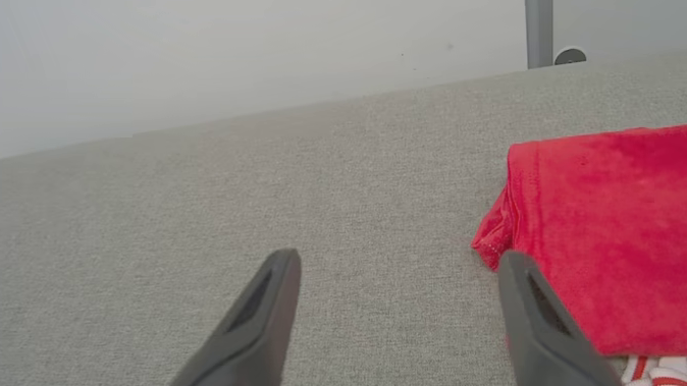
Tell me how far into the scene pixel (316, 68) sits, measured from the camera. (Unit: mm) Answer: Roughly 707 mm.
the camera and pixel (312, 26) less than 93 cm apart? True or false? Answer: True.
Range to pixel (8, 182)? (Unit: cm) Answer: Roughly 55.9 cm.
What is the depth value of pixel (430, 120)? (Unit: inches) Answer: Roughly 16.9 in.
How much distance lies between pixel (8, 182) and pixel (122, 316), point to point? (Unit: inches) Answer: Roughly 12.7 in.
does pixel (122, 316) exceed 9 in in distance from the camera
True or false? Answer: True.
